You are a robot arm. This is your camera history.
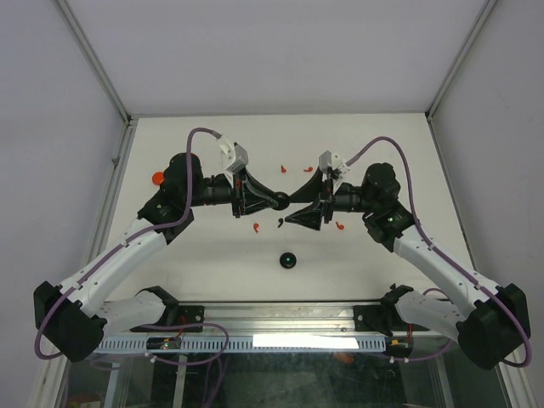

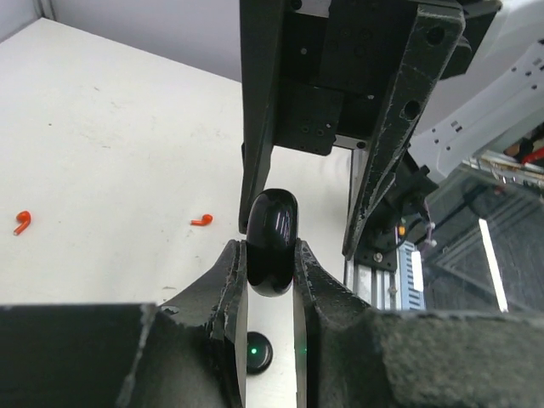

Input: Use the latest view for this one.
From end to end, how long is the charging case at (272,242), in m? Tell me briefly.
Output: Best guess, 0.046 meters.
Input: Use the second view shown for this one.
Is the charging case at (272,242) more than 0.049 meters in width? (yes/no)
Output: no
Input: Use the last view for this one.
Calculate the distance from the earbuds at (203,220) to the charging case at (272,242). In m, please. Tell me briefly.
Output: About 0.374 meters apart.
